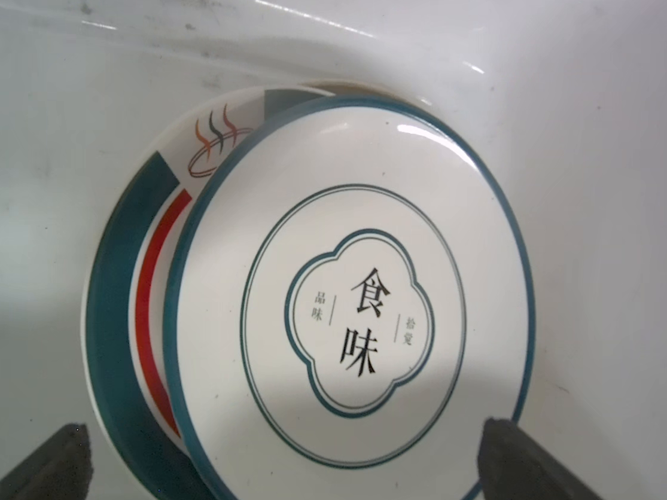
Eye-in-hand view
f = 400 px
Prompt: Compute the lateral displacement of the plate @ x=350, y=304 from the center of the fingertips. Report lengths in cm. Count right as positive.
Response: 2.8

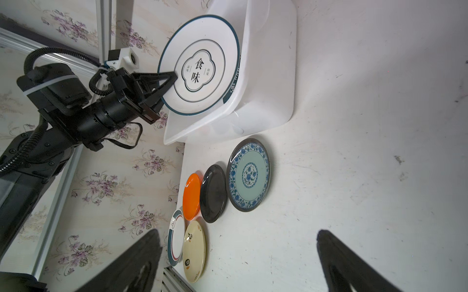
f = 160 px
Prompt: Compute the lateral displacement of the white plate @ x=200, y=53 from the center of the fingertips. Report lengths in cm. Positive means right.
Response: -7.2

